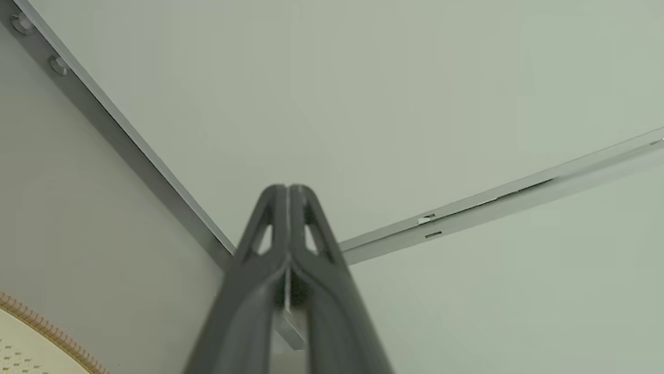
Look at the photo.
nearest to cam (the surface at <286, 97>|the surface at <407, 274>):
surface at <286, 97>
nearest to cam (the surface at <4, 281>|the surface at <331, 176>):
surface at <4, 281>
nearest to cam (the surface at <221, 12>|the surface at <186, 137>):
surface at <221, 12>
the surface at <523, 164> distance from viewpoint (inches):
34.1
